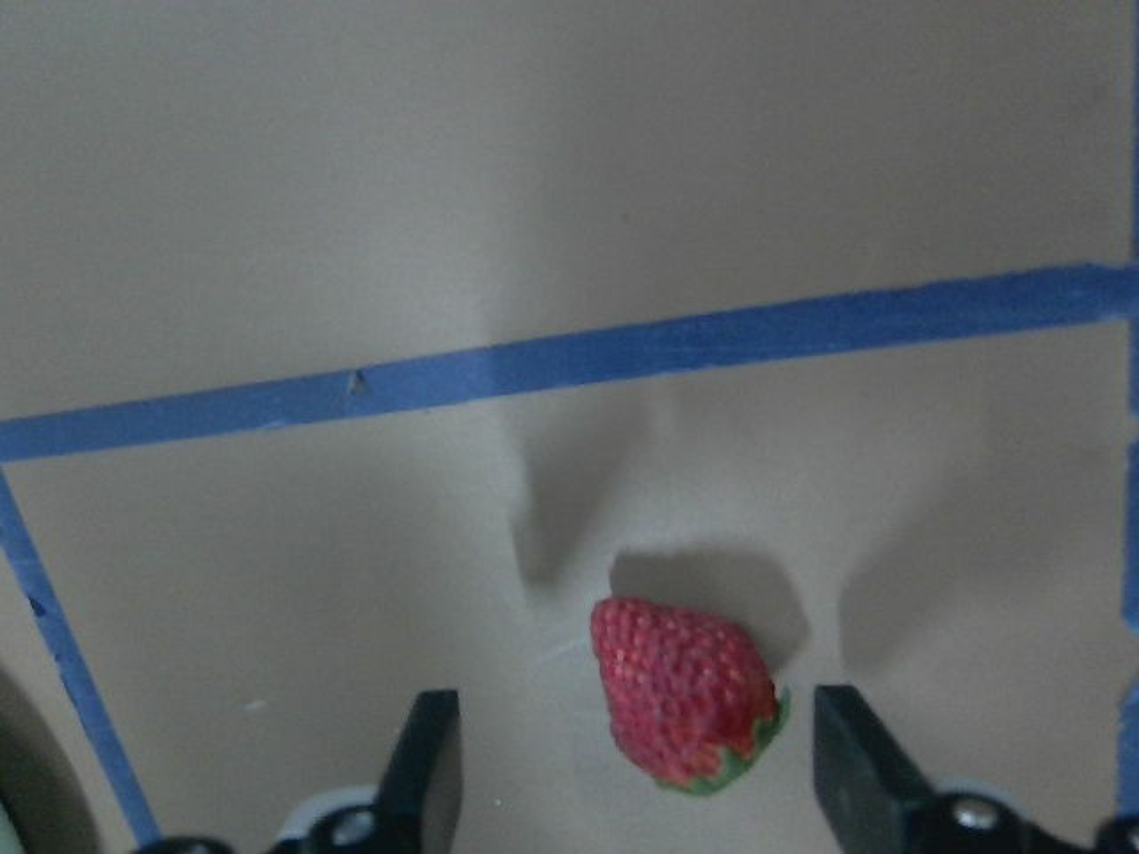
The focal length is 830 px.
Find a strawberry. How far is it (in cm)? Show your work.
Position in the image: (698, 712)
Opposite edges: (628, 599), (734, 778)
Size in pixels = sqrt((734 - 628)**2 + (778 - 599)**2) = 208 px
Physical size ~ 3.6 cm
Distance from the camera = focal length * physical size / size in pixels = 830 * 3.6 / 208 = 14.4 cm
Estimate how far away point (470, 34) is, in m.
0.135
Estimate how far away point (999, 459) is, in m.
0.141
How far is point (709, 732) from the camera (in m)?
0.143
